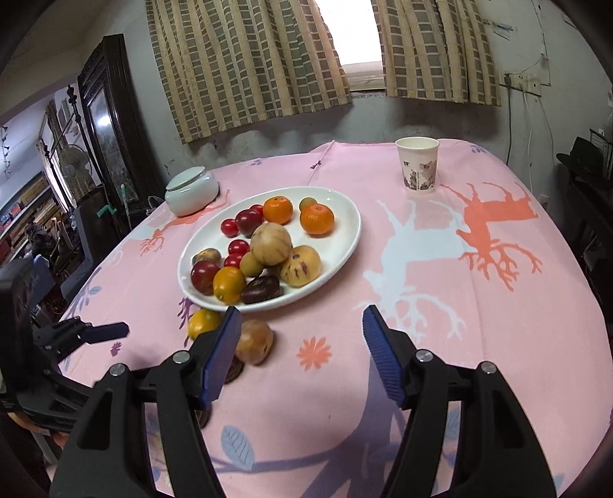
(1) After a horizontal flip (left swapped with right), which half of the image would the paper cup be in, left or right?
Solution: left
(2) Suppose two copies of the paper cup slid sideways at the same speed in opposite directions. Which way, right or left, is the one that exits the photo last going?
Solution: left
